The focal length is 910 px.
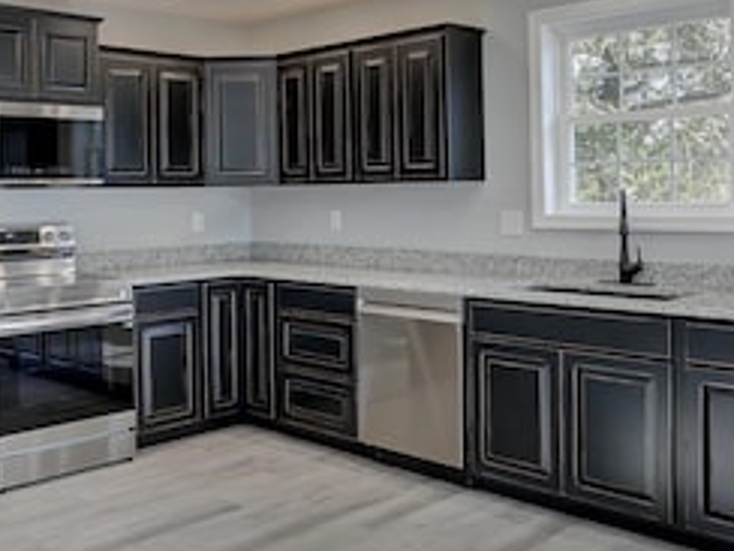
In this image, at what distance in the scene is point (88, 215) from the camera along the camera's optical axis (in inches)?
212

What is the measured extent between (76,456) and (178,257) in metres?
1.68

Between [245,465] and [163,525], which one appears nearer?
[163,525]

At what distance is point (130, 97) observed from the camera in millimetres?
5236

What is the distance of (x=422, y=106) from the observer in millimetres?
4933

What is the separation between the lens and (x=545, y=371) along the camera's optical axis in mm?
4167

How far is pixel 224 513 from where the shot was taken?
4.10 meters

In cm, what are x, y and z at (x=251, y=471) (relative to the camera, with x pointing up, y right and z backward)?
(-99, -61, -473)

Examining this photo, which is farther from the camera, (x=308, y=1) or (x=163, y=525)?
(x=308, y=1)

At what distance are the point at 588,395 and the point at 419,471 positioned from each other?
3.54ft

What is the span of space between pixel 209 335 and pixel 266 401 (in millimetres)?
531

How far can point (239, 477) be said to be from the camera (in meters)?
4.63

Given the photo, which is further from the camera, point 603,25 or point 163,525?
point 603,25

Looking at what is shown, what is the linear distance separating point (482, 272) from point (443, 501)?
4.25 feet

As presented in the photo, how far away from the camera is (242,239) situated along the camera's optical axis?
6324mm

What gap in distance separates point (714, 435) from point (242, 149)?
3165mm

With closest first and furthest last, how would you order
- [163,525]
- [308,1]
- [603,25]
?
[163,525], [603,25], [308,1]

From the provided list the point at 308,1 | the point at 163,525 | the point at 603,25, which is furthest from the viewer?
the point at 308,1

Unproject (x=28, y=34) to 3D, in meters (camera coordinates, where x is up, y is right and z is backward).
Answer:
(1.27, -1.78, -4.54)

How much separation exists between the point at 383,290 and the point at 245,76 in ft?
5.94

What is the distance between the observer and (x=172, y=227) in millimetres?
5884

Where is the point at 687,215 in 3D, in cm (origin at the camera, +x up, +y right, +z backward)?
(29, 144, -442)

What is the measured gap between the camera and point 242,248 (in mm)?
6314
